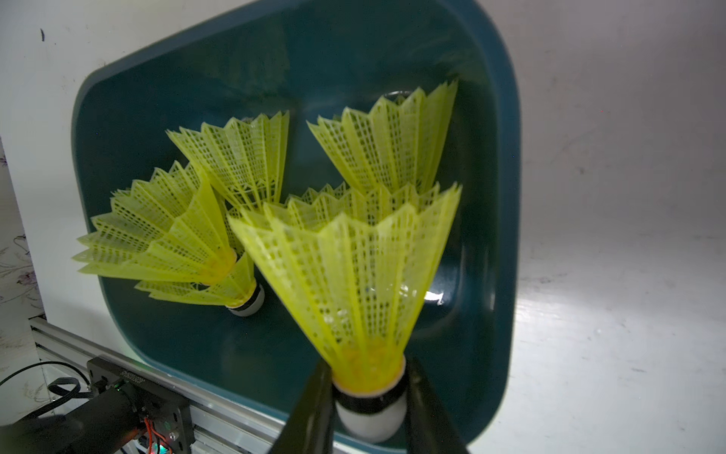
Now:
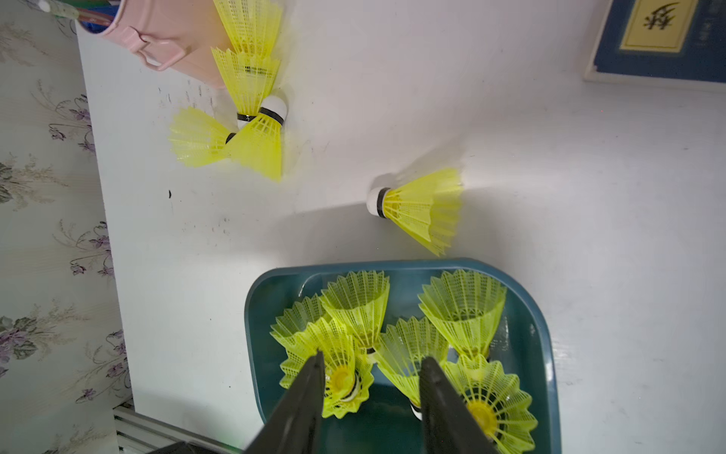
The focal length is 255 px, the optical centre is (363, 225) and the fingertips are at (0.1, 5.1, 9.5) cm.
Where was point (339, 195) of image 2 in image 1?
out of view
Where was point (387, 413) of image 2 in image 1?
[286, 321]
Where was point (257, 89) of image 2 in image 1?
out of view
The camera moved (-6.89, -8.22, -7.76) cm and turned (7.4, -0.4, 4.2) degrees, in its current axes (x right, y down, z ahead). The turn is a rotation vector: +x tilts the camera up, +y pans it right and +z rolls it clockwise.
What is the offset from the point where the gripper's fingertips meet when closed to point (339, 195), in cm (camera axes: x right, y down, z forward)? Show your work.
Match in image 1: out of view, so can't triangulate
Depth ≈ 26.0 cm
Right of the camera ≈ -2.4 cm
Down from the camera ≈ -2.9 cm
Offset = (right, down, depth) − fingertips = (-2.4, -2.9, 26.0) − (0.1, 5.1, 9.5) = (-2.5, -8.0, 16.5) cm
Is that point where the fingertips would close? no
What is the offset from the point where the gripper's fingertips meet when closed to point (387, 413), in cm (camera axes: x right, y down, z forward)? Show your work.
Match in image 1: (286, 321)
Lens distortion: small
Corrected for the turn = (286, 321) rotated by (-7.4, 0.4, -4.2) degrees = (292, 366)
Disparity in x = 292 − 387 = -95 px
Pixels from centre = 292 − 363 = -71 px
Depth = (focal length × move right − pixels from centre × move ahead) / disparity = (255 × (-6.89) − (-71) × (-7.76)) / (-95) = (-1756.95 − 550.96) / (-95) = -2307.91 / (-95) = 24.3 cm
Right of the camera ≈ 2.3 cm
Down from the camera ≈ 16.7 cm
Offset = (right, down, depth) − fingertips = (2.3, 16.7, 24.3) − (0.1, 5.1, 9.5) = (2.2, 11.6, 14.8) cm
Is that point where the fingertips would close? no
